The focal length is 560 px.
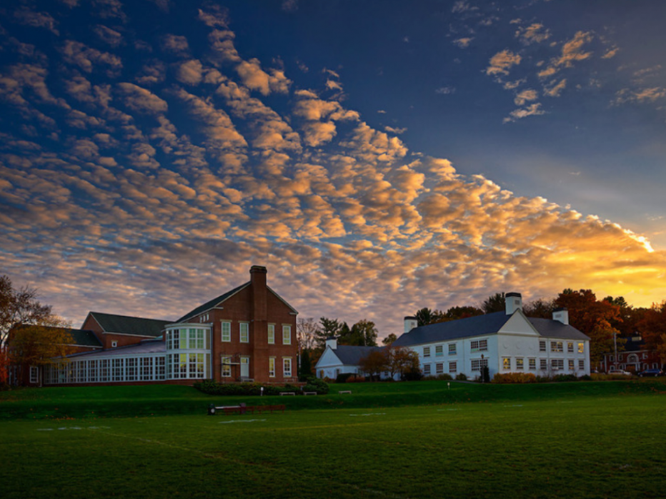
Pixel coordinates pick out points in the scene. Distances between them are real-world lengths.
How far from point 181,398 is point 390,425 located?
81.7 ft

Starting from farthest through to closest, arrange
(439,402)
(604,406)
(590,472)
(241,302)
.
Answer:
1. (241,302)
2. (439,402)
3. (604,406)
4. (590,472)

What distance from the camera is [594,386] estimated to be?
5278cm

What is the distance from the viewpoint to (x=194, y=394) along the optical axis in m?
47.5

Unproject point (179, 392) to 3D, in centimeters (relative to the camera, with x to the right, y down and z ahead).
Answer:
(-1315, 1234, 4782)

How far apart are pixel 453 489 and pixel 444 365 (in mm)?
66766

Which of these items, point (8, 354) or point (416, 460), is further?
point (8, 354)

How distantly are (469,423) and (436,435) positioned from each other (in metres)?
4.30

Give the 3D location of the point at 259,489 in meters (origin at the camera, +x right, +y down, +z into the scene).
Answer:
(-1.26, 4.15, 9.63)

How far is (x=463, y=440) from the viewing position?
49.7 feet

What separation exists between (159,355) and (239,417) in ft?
111

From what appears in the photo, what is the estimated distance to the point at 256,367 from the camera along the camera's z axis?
60.3 metres

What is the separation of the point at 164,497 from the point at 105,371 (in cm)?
5890

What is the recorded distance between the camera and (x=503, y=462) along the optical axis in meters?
11.5

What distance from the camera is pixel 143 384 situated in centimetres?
5714

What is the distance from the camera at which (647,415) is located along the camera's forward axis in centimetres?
2172

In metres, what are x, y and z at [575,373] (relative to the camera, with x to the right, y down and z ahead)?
(30.83, 15.75, 71.05)

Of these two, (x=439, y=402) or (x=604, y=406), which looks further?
(x=439, y=402)

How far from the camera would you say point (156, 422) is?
26.1 meters

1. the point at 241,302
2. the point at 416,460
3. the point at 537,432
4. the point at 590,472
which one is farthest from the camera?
the point at 241,302

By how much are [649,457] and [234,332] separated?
2042 inches

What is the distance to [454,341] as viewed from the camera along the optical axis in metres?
72.2

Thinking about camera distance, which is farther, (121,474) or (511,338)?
(511,338)
